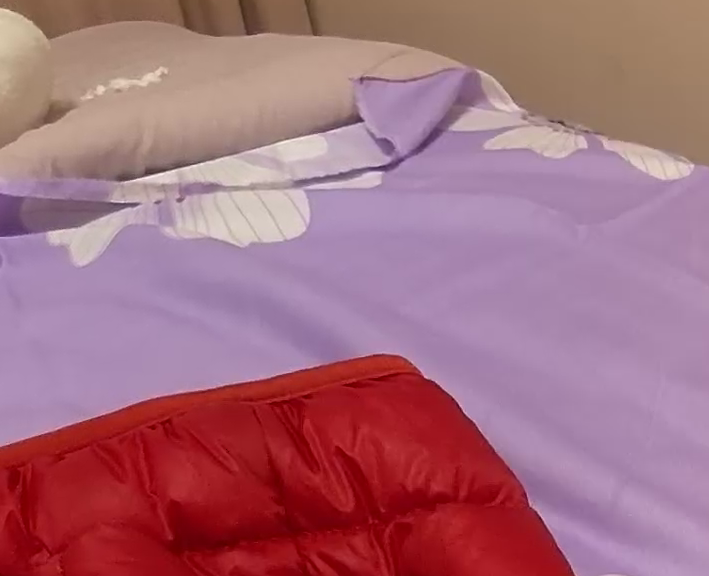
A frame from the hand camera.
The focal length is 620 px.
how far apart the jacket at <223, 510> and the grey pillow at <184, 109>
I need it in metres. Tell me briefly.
Estimated: 0.361 meters.
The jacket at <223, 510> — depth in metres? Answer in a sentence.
It's roughly 0.115 meters from the lens.
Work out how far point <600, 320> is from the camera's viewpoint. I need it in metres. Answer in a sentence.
I'd estimate 0.210 meters.
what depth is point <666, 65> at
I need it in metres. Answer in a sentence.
I'd say 0.681 meters.
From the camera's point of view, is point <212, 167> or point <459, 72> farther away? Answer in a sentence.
My answer is point <459, 72>.
